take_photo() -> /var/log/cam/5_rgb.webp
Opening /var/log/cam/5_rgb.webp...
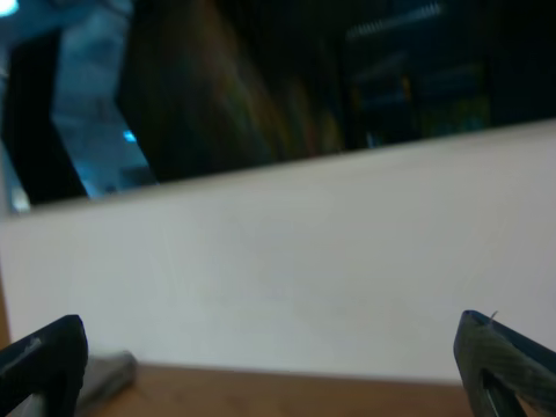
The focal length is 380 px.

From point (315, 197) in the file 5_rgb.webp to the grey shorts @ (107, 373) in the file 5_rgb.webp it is 498 millimetres.
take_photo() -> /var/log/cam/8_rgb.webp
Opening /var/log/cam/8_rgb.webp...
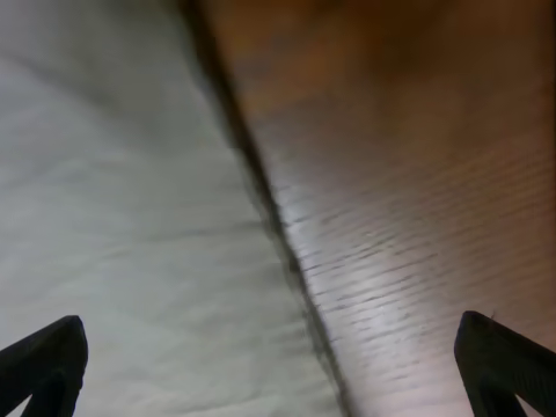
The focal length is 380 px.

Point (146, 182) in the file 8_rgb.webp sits 139 millimetres from the camera.
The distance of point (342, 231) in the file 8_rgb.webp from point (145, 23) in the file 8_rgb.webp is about 97 millimetres.
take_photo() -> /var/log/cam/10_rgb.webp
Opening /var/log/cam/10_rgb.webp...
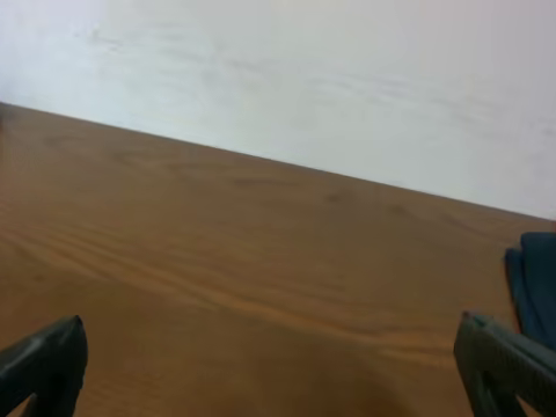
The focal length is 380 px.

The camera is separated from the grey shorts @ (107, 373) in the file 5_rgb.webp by 679 millimetres.
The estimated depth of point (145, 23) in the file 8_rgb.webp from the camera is 115 millimetres.
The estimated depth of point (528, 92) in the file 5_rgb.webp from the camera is 588 millimetres.
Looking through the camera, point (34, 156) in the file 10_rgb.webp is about 511 millimetres away.
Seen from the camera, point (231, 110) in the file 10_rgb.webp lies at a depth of 590 millimetres.
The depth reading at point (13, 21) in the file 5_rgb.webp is 985 millimetres.
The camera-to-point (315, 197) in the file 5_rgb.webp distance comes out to 633 millimetres.
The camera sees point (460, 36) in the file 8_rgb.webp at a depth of 113 millimetres.
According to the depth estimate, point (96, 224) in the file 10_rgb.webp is 402 millimetres from the camera.
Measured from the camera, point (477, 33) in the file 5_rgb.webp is 613 millimetres away.
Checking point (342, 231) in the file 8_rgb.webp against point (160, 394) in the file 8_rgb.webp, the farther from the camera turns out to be point (160, 394) in the file 8_rgb.webp.
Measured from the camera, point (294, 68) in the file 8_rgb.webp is 119 millimetres away.
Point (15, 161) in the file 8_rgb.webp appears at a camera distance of 138 millimetres.
